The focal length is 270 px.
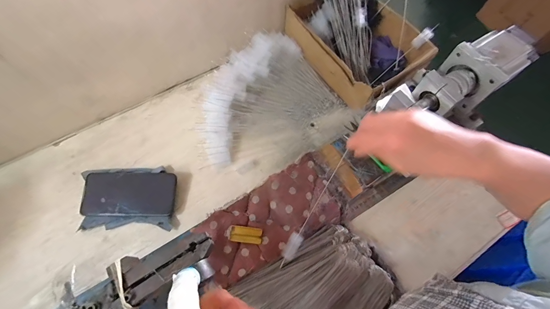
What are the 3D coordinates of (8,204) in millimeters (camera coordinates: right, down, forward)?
(-486, 91, 484)

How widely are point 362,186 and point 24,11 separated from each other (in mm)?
560

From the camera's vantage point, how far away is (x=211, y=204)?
502 millimetres

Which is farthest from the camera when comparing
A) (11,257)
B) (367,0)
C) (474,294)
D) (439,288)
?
(367,0)

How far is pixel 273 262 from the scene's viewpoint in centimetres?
40.9

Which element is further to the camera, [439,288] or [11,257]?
[11,257]

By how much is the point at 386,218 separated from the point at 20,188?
678 millimetres

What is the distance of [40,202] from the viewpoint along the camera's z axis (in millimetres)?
495

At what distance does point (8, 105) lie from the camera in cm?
44.7

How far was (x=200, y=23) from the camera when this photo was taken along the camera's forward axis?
52.9 centimetres

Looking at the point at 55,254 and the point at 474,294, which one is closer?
the point at 474,294

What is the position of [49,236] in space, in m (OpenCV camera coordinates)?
(-0.408, 0.148, 0.479)

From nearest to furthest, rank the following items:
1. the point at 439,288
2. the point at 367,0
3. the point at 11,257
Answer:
the point at 439,288, the point at 11,257, the point at 367,0

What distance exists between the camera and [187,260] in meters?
0.300

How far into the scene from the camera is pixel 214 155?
1.685ft

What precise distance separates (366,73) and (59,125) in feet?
2.043

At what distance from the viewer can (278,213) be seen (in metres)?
0.422

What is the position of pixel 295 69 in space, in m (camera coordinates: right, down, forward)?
(0.044, -0.186, 0.583)

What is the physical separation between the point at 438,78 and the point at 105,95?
0.584 metres

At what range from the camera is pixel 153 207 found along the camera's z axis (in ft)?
1.550

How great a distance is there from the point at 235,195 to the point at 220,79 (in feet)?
0.793

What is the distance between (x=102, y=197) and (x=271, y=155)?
31.6cm
